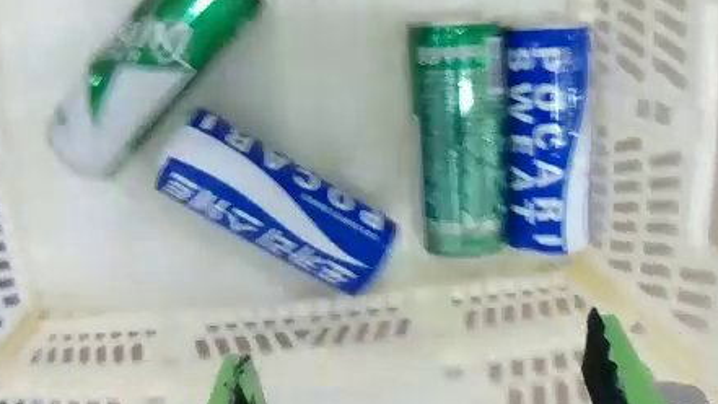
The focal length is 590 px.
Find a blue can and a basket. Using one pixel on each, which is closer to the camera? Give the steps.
Blue can: at (246, 186), depth ≈ 29.7 cm
Basket: at (61, 311), depth ≈ 34.6 cm
Compare the depths: 29.7 < 34.6
Answer: blue can
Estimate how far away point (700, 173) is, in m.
0.238
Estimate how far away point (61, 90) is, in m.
0.313
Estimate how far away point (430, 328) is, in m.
0.325
